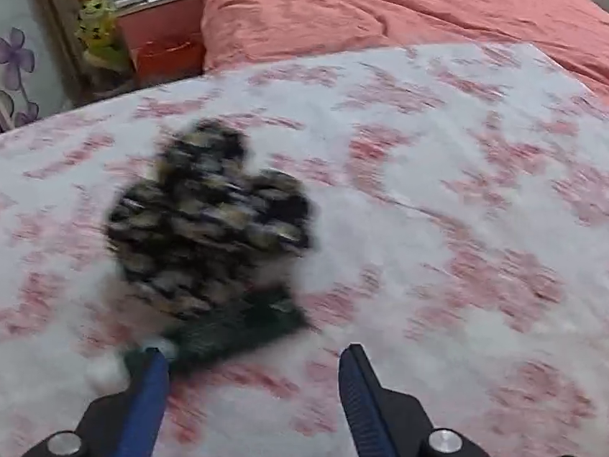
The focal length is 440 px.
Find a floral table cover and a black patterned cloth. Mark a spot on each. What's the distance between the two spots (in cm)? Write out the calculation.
Floral table cover: at (518, 265), depth ~ 16.1 cm
Black patterned cloth: at (190, 236), depth ~ 14.7 cm
Gap in the image plane ~ 13.1 cm
Depth gap = 16.1 - 14.7 = 1.4 cm
Distance = sqrt(gap in the image plane**2 + depth gap**2) = sqrt(13.1**2 + 1.4**2) = 13.2 cm
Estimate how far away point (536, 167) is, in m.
0.197
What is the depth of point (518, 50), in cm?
29.3
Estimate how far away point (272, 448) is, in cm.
13.3
